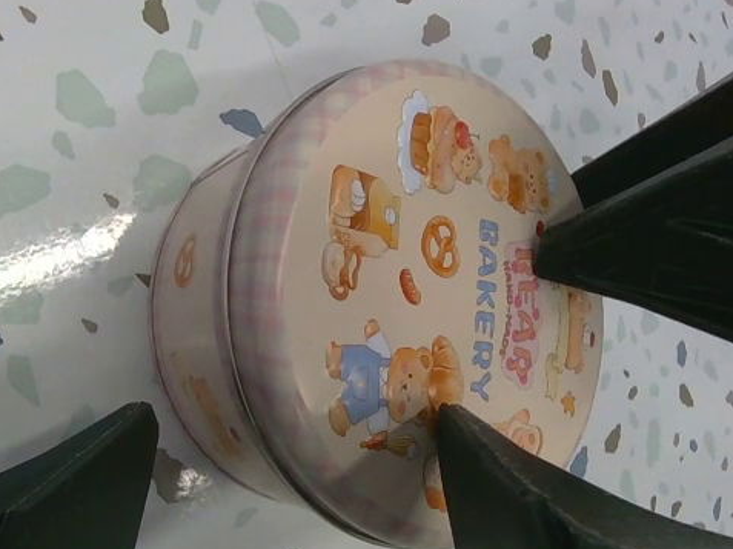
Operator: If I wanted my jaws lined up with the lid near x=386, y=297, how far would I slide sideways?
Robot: 23mm to the right
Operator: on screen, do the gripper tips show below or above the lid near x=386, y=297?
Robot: below
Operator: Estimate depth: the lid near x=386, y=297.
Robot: approx. 143mm
